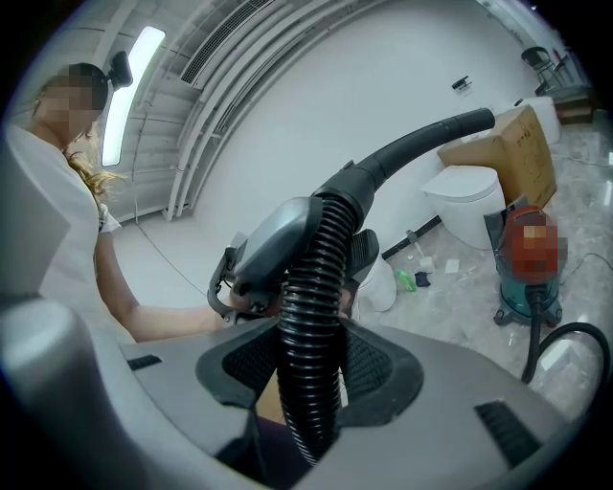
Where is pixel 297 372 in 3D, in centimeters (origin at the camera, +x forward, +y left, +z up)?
(8.0, 0.8, -8.7)

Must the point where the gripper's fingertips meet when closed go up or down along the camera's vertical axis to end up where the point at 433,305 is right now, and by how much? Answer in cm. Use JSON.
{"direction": "down", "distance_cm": 34.1}

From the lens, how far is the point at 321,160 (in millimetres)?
1373

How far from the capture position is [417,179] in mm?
1178

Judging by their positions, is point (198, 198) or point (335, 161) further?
point (198, 198)

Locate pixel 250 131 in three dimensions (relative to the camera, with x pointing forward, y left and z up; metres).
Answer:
(1.421, 0.703, 1.389)

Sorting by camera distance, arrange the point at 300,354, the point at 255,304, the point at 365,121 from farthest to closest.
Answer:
the point at 365,121 → the point at 255,304 → the point at 300,354

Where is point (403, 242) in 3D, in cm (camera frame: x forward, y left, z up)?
(146.0, -107.3, 3.5)

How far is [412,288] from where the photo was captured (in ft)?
3.103

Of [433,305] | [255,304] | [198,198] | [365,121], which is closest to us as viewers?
[255,304]

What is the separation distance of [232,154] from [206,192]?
2.528 ft

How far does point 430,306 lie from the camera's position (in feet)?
2.443

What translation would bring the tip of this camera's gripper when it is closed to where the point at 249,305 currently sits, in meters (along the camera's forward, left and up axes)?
(0.033, 0.055, -0.010)

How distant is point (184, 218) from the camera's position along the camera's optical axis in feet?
6.563

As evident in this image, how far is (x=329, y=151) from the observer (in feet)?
4.319

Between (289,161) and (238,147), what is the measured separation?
750 mm

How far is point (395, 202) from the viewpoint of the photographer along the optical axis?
4.386 ft

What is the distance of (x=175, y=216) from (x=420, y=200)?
11.252 feet

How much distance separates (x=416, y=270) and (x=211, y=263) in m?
2.613

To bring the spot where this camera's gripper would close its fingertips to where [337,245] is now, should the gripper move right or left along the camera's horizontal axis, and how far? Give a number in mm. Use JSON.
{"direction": "right", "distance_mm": 29}

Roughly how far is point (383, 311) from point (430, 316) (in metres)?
0.393

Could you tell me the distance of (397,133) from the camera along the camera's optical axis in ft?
3.483

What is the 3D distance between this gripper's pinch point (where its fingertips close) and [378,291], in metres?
1.077

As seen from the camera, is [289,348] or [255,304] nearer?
[289,348]

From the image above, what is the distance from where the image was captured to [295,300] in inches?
3.59

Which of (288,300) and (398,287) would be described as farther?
(398,287)

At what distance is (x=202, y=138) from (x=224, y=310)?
81.88 inches
